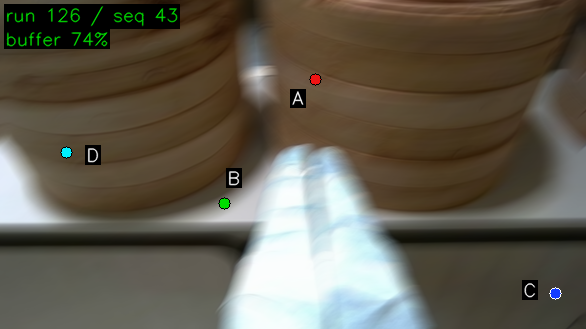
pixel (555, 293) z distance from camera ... 16.7 inches
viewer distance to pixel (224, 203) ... 14.1 inches
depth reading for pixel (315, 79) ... 11.9 inches
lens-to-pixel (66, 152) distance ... 12.0 inches
